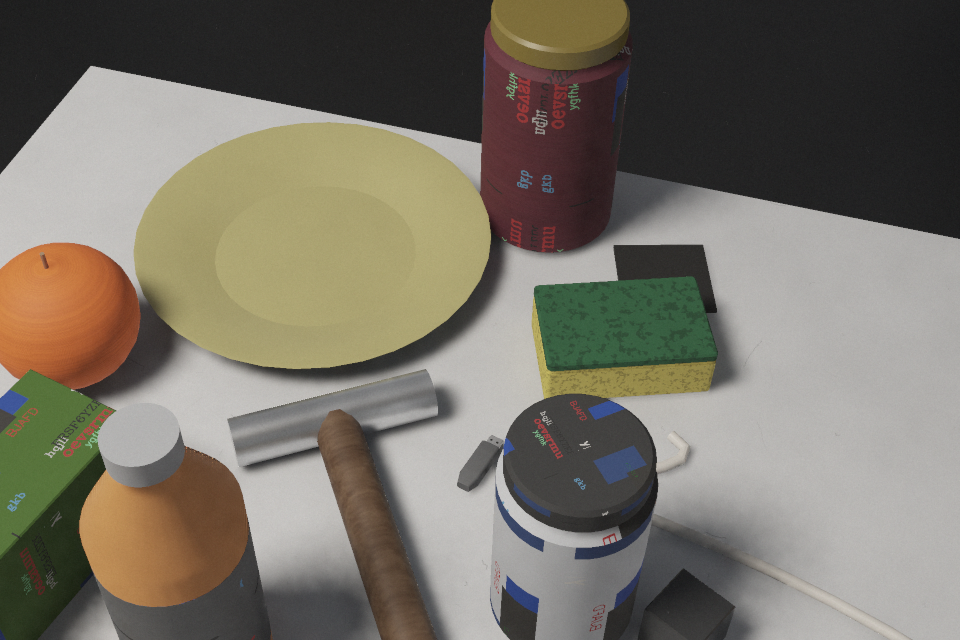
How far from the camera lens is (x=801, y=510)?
2.164 feet

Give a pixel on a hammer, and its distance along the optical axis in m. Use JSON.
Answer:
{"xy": [354, 480], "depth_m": 0.636}

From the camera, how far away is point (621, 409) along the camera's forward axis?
0.54 metres

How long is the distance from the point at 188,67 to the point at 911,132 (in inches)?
50.28

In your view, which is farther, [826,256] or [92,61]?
[92,61]

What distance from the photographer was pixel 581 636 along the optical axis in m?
0.57

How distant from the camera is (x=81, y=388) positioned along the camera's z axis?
705 millimetres

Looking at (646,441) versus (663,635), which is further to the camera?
(663,635)

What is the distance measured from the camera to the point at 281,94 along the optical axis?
220.4 centimetres

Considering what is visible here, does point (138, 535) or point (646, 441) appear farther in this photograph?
point (646, 441)

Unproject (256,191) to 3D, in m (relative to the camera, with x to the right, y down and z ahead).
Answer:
(-0.144, -0.083, 0.810)

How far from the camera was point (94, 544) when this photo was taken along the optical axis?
49.0 centimetres

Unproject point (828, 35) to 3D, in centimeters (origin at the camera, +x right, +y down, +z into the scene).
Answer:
(65.4, -53.4, 235.8)

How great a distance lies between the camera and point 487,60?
0.71 m

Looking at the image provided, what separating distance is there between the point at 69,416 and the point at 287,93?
5.484ft

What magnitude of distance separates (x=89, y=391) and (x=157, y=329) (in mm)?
56

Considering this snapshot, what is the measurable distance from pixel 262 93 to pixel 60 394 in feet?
5.45

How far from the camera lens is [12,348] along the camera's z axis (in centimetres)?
65.6
